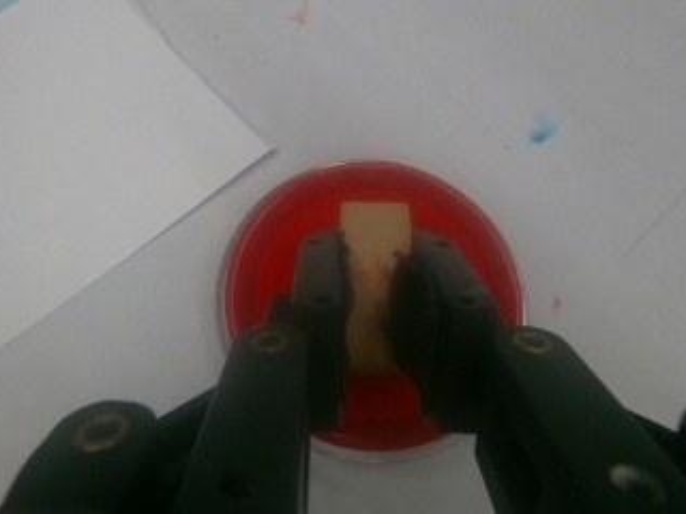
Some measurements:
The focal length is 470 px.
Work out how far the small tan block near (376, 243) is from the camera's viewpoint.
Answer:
103 mm
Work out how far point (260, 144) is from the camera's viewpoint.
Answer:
148 mm
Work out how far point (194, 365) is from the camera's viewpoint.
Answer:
123 mm
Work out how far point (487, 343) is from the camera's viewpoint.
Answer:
75 mm
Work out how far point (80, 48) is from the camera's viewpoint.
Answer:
156 mm
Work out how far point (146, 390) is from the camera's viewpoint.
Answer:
120 mm
